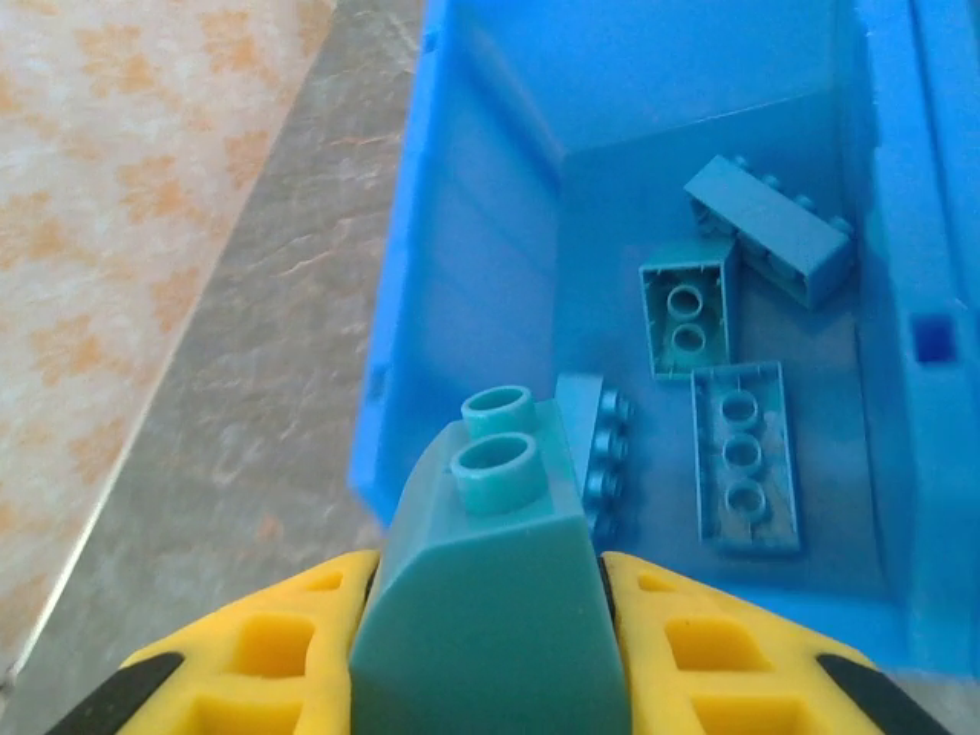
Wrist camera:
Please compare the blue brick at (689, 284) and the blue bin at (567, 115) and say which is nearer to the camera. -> the blue brick
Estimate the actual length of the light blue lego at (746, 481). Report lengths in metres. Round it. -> 0.07 metres
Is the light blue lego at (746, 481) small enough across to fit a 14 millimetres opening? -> no
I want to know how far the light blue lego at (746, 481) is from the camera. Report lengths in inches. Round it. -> 8 inches
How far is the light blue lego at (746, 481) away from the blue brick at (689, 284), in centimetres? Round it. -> 8 centimetres
